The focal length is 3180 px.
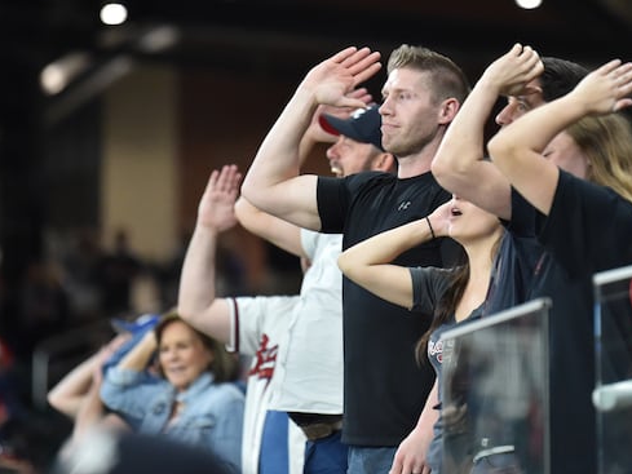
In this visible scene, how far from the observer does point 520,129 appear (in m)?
6.89

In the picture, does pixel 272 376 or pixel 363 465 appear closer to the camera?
pixel 363 465

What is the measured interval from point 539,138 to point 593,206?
19cm

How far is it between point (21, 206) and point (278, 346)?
26.2 metres

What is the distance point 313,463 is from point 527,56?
290 cm

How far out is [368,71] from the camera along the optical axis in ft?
30.5

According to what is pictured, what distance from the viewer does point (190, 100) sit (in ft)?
157

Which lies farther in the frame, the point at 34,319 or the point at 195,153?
the point at 195,153

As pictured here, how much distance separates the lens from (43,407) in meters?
26.9

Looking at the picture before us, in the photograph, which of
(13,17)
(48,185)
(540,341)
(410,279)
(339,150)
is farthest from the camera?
(48,185)

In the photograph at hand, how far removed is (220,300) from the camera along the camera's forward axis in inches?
464

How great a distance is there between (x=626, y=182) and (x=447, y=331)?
591mm

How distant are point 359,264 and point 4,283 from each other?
89.8 ft

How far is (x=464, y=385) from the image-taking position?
23.0 feet

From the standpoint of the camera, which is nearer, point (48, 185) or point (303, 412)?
point (303, 412)

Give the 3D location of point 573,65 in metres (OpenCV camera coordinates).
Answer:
(0.65, -0.43, 8.00)

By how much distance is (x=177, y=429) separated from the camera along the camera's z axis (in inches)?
492

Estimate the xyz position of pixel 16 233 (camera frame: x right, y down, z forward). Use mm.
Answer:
(-3466, -45, 36835)

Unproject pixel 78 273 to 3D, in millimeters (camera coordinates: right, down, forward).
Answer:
(-2864, 436, 38372)

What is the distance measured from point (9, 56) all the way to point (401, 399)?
26.6 meters

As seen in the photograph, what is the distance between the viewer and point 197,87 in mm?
47888

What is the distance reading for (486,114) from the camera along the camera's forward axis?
7.39 metres

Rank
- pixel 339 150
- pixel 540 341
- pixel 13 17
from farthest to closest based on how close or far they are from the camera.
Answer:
pixel 13 17 → pixel 339 150 → pixel 540 341
